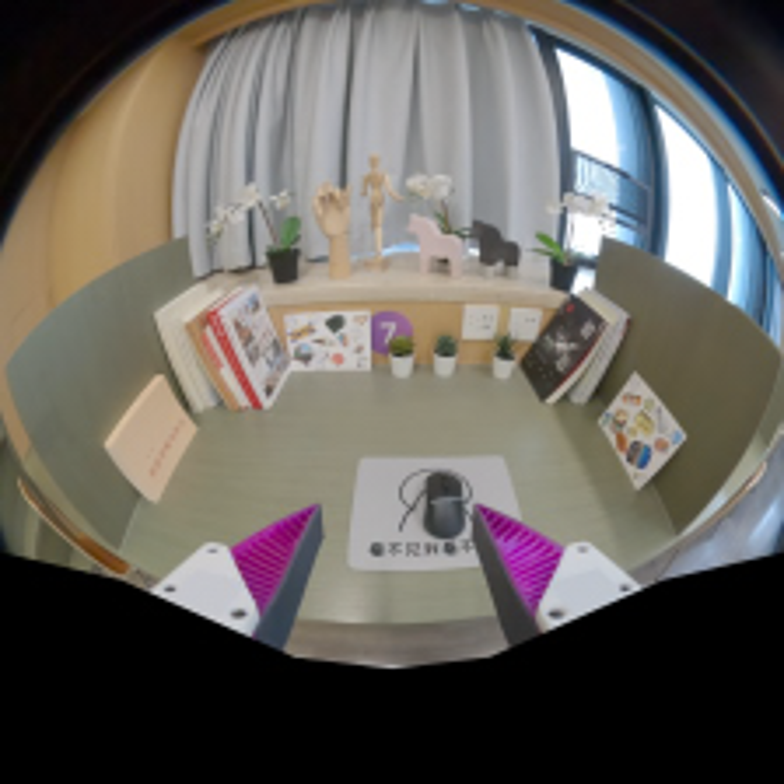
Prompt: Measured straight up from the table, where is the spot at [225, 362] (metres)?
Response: Its height is 0.120 m.

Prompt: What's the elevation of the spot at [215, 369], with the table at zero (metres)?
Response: It's 0.110 m up.

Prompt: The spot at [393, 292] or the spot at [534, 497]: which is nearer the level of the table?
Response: It's the spot at [534, 497].

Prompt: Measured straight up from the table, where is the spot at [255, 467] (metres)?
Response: It's 0.000 m up.

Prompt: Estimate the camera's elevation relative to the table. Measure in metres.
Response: It's 0.402 m up.

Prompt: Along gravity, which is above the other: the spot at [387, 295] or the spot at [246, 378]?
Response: The spot at [387, 295] is higher.

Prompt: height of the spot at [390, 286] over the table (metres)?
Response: It's 0.202 m up.

